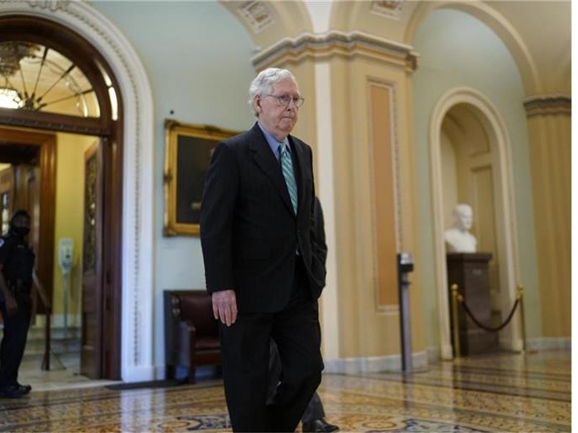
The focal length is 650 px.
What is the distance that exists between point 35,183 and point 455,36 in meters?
6.79

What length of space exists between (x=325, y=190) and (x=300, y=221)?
4.58 meters

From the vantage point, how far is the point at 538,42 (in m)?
9.69

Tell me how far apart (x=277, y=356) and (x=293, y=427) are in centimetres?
66

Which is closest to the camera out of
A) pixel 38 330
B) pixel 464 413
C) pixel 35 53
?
pixel 464 413

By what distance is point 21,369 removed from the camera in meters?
7.85

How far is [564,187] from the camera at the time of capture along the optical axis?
10.0 metres

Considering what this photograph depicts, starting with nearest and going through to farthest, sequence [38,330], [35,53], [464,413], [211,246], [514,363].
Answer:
1. [211,246]
2. [464,413]
3. [35,53]
4. [514,363]
5. [38,330]

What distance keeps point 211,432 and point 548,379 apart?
3723 millimetres

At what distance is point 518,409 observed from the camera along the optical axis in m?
4.52

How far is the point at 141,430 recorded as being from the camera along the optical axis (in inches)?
157

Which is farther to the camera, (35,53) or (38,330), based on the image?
(38,330)

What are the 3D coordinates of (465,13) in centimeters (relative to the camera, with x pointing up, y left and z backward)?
(288, -251, -931)

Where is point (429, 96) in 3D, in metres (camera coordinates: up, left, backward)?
(1.61, -1.89, -8.82)

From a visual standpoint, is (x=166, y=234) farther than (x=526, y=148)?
No

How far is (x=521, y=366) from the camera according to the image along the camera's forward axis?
24.0 feet

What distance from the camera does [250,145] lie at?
255 centimetres

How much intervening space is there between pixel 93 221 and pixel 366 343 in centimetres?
324

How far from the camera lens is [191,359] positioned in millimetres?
6226

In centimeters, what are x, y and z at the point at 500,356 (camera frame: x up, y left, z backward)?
(-182, -276, -855)

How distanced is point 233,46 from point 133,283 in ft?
9.95

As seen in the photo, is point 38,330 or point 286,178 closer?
point 286,178

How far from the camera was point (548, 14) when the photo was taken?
9200 millimetres
